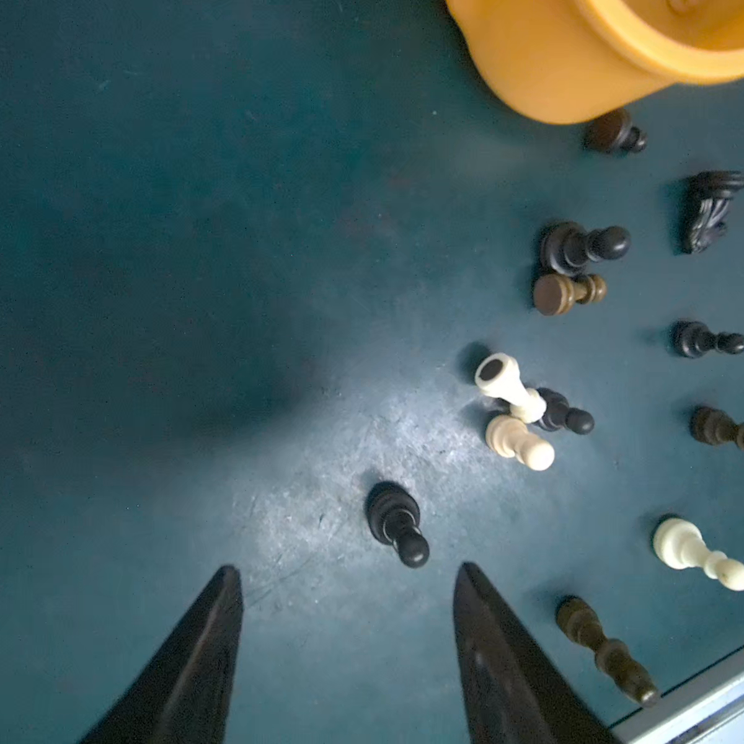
Q: I want to know how far the black pawn at x=397, y=522 is from the camera. (Unit: cm) Just the number.
A: 15.6
Q: Determine the physical width of the black pawn at x=397, y=522. (Unit: cm) Just the number.
A: 1.9
